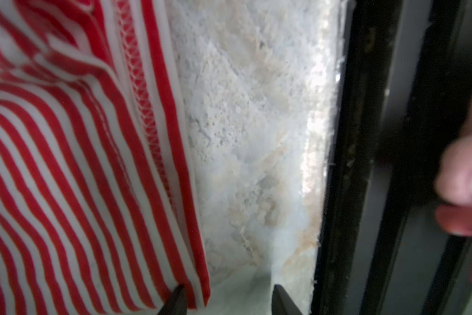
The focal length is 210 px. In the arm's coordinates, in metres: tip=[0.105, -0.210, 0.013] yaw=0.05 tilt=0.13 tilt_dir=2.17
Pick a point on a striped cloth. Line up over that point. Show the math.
Striped cloth: at (66, 230)
Going straight down, the gripper lands at: (229, 275)
Error right in the picture ≈ -0.072 m
Error up in the picture ≈ 0.026 m
Picture right, in the arm's axes = (cos(yaw), sin(yaw)) = (cos(0.05), sin(0.05)) = (0.999, 0.050)
Picture up, in the arm's axes = (-sin(yaw), cos(yaw)) = (-0.050, 0.999)
Move = error right * picture right + error up * picture up = -0.072 * (0.999, 0.050) + 0.026 * (-0.050, 0.999) = (-0.073, 0.022) m
New position = tip + move = (0.105, -0.210) + (-0.073, 0.022) = (0.032, -0.188) m
Length of the move = sqrt((-0.073)^2 + 0.022^2) = 0.076 m
Lined up to begin with (within 0.02 m)? 0.076 >= 0.02, so no
